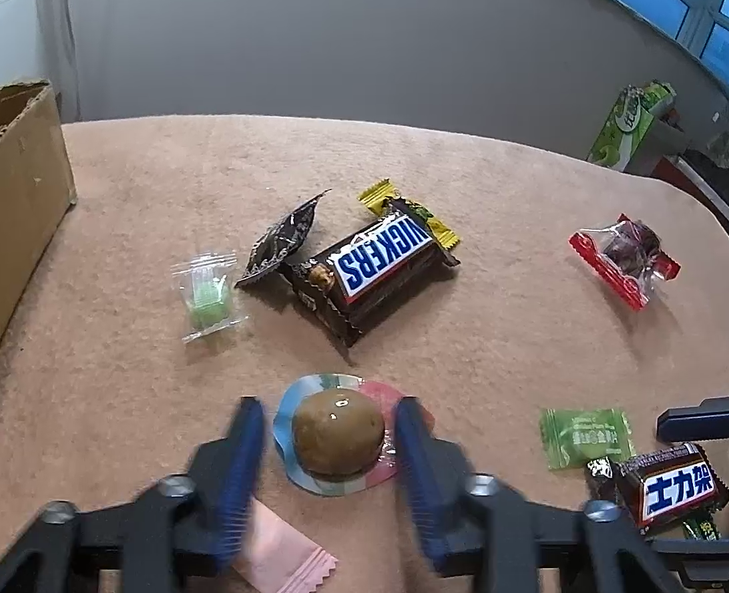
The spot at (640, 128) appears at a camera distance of 688 mm.
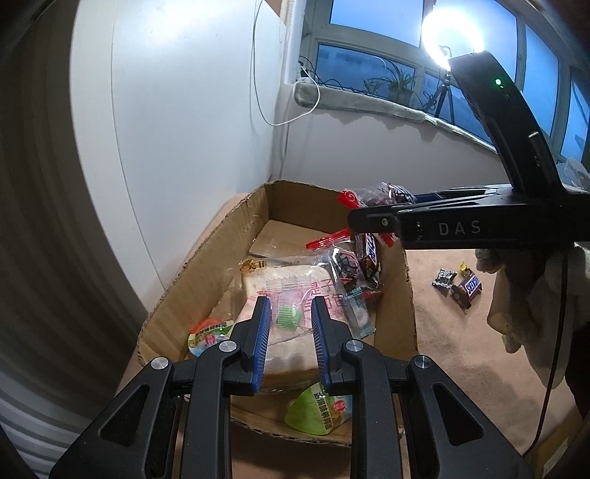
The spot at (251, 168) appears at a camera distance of 496 mm.
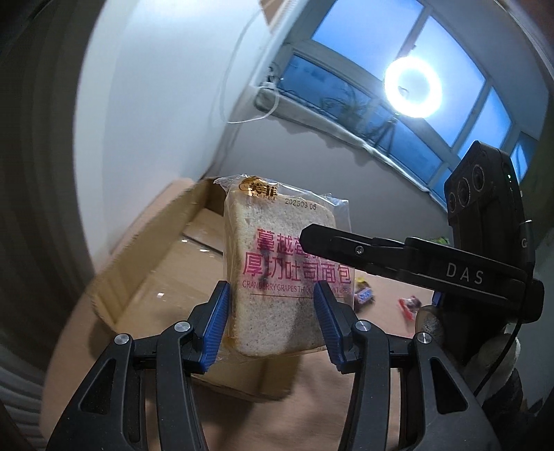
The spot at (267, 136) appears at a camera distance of 707 mm.
